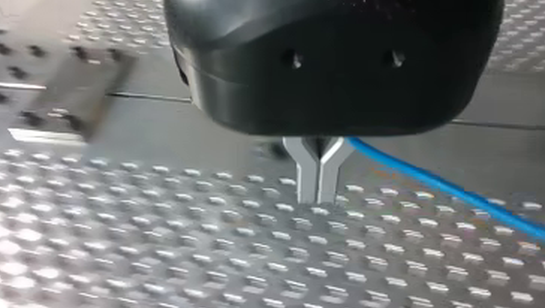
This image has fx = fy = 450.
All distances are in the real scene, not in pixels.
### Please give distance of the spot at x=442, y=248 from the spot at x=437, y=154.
2.8 inches

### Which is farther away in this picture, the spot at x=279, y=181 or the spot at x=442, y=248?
the spot at x=279, y=181

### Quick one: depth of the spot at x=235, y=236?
9.8 inches

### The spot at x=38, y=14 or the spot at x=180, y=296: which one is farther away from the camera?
the spot at x=38, y=14

